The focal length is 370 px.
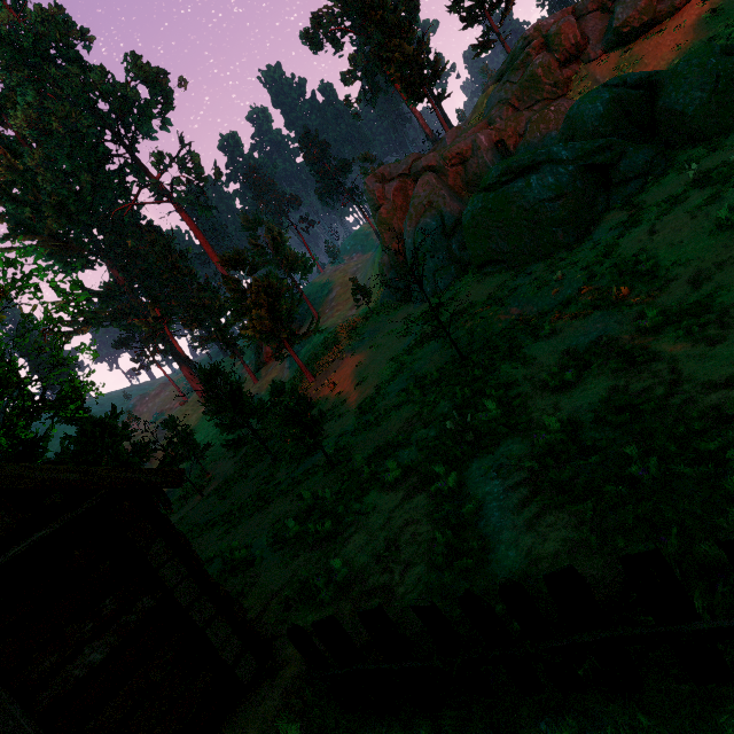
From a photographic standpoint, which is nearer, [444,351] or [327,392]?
[444,351]

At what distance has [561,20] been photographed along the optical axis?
971 inches

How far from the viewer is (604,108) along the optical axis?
59.3 feet

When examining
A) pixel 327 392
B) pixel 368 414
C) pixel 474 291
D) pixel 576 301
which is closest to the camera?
pixel 576 301

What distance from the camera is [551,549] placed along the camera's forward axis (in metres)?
4.74

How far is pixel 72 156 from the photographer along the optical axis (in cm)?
4578

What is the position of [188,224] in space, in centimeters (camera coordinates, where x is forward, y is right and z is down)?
(5259, -2556, -2046)

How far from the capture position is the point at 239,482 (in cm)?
2012

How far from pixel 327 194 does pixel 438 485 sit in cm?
6507

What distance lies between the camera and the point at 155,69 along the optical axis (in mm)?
46750

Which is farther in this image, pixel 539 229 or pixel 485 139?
pixel 485 139

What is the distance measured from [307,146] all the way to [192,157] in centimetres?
2186

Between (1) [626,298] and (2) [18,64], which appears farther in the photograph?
(2) [18,64]

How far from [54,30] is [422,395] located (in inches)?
2690

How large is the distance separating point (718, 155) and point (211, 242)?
77424 mm

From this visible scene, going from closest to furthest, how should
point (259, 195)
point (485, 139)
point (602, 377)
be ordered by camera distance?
point (602, 377) → point (485, 139) → point (259, 195)

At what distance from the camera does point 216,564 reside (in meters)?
11.0

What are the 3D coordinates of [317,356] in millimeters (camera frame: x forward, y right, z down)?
(34344, -4669, -1020)

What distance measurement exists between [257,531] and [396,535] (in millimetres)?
6348

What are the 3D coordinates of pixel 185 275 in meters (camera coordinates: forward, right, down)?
(48.38, -23.96, -12.02)

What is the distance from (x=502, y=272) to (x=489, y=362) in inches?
403

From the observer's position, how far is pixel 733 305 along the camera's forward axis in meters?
7.51

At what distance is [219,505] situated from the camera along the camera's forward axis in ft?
58.6
